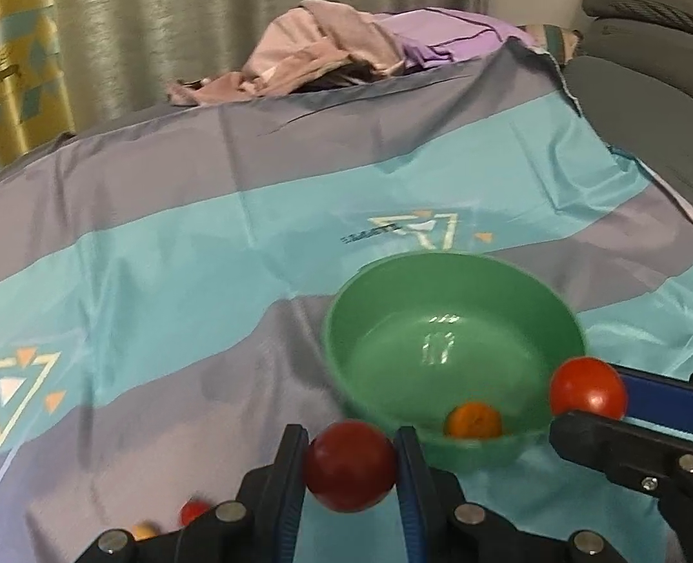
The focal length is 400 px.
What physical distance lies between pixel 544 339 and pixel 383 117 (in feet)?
1.399

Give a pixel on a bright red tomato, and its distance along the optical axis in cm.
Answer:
(588,386), 10.5 cm

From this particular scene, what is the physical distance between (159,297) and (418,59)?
511 millimetres

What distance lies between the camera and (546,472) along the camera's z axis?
247 millimetres

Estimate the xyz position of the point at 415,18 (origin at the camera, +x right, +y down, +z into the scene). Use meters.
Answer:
(0.126, -0.512, 0.631)

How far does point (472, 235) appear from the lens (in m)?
0.546

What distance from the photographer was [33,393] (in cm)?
32.9

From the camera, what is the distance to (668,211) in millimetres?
514

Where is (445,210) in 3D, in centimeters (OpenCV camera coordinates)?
(15.3, -11.3, 60.3)

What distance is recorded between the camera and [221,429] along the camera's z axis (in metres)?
0.280

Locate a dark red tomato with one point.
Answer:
[350, 467]

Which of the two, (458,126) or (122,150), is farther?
(458,126)

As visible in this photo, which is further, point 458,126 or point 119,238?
point 458,126

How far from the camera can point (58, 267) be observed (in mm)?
412

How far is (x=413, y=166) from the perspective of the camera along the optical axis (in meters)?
0.625

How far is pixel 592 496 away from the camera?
0.223m

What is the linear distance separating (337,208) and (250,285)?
198mm

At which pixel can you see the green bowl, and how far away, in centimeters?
(387, 317), 36.6 centimeters

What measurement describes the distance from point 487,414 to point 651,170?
0.615m
